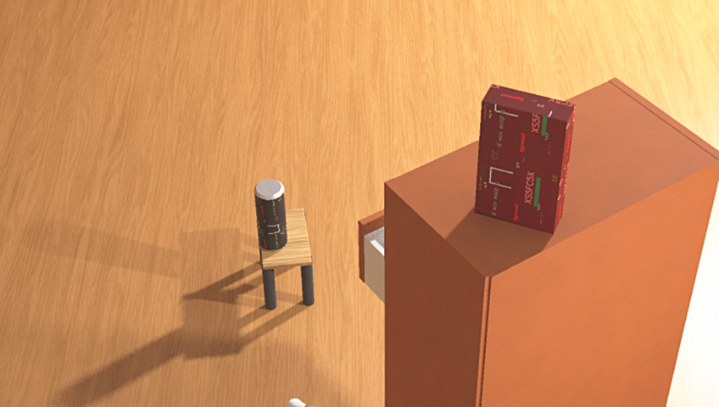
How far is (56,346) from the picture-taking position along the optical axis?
2.290 m

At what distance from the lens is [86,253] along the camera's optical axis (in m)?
2.470

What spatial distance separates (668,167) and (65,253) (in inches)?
51.29

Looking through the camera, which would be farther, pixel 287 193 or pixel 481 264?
pixel 287 193

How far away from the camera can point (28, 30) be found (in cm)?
305.1

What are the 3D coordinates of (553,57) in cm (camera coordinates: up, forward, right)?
(34.0, 293.8, 45.1)

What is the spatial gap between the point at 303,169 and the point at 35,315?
0.636 metres

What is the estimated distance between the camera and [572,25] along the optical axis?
9.952 feet

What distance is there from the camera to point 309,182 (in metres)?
2.618

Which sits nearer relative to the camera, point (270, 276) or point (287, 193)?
point (270, 276)

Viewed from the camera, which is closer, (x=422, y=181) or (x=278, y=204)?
(x=422, y=181)

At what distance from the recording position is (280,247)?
2.292m

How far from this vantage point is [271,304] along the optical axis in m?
2.340

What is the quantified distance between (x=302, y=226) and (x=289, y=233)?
29 millimetres

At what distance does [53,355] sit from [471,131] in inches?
40.01

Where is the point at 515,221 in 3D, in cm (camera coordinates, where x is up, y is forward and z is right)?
(-2.2, 153.2, 18.9)

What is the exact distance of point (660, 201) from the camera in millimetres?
1592
